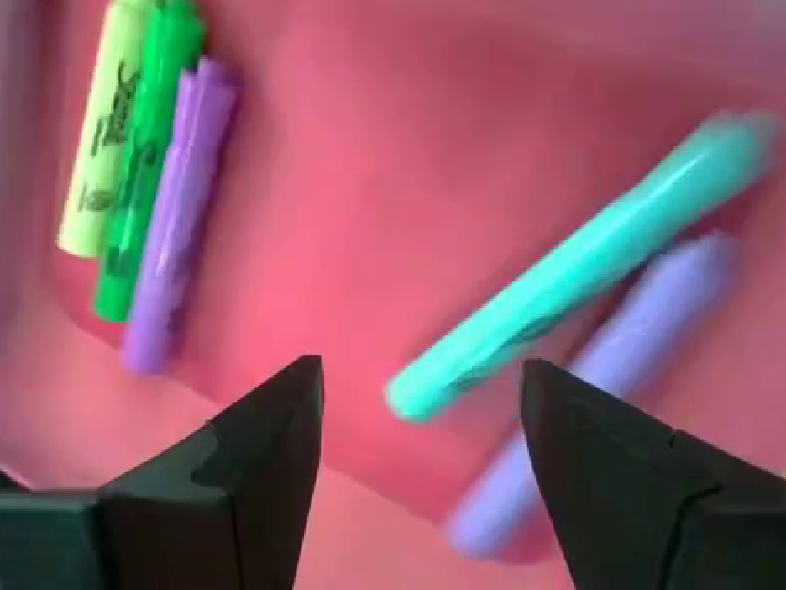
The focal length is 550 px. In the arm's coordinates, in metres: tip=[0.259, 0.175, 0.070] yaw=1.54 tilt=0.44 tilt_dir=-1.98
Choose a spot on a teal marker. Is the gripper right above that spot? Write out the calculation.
Teal marker: pixel (578, 261)
Going straight down, the gripper lands at: (493, 324)
Offset right in the image: about 0.022 m
Offset up in the image: about 0.020 m
Image right, in the arm's axes = (cos(yaw), sin(yaw)) = (cos(1.54), sin(1.54)) = (0.031, 1.000)
Image up, in the arm's axes = (-sin(yaw), cos(yaw)) = (-1.000, 0.031)
Move = offset right * image right + offset up * image up = 0.022 * (0.031, 1.000) + 0.020 * (-1.000, 0.031) = (-0.019, 0.023) m
Target = tip + move = (0.259, 0.175) + (-0.019, 0.023) = (0.240, 0.198) m
Distance to move = sqrt((-0.019)^2 + 0.023^2) = 0.030 m
Lined up (within 0.02 m)? 0.030 >= 0.02, so no
